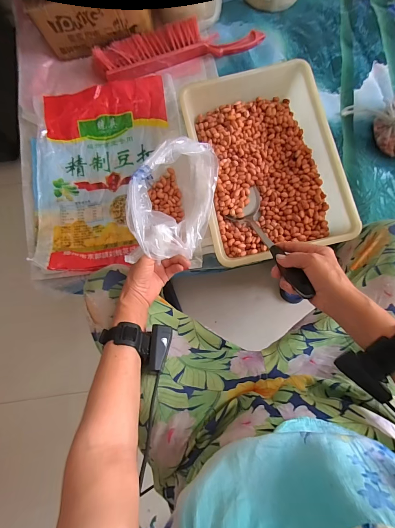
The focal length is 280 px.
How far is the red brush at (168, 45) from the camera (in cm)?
64.1
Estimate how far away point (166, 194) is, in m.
0.444
